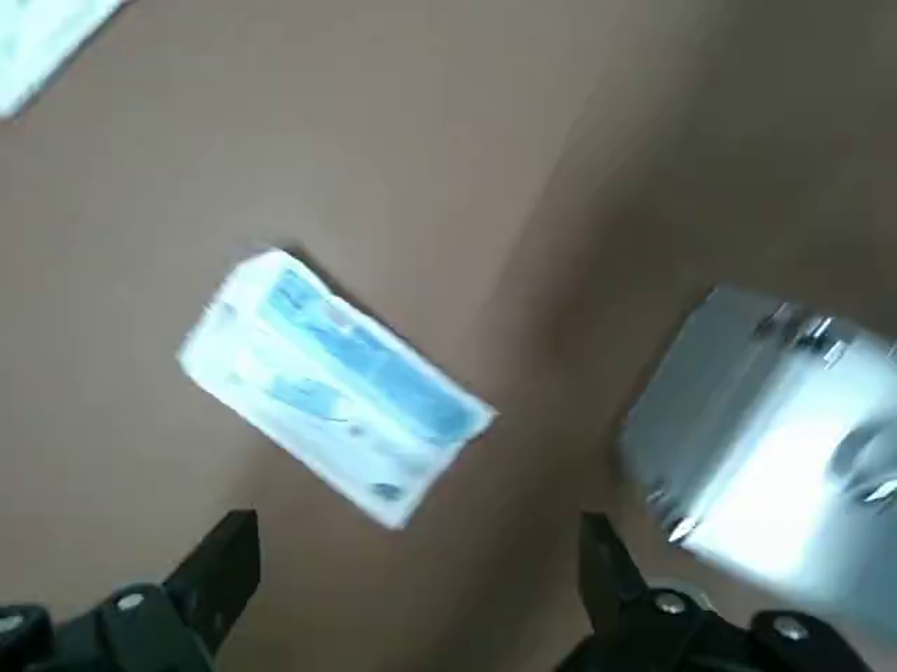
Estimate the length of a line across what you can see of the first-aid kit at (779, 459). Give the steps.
Actual span: about 16.6 cm
Opposite edges: (743, 578), (825, 315)
Span in the image = sqrt((825 - 743)^2 + (578 - 315)^2) = 275 px
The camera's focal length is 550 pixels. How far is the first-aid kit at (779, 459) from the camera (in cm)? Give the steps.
Depth = focal length * actual span / span in the image = 550 * 16.6 / 275 = 33.2 cm
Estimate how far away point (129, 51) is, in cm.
42.7
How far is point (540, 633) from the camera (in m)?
0.524
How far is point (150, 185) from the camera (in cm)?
44.9
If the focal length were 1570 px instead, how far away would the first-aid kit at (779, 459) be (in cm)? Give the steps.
Depth = focal length * actual span / span in the image = 1570 * 16.6 / 275 = 94.8 cm
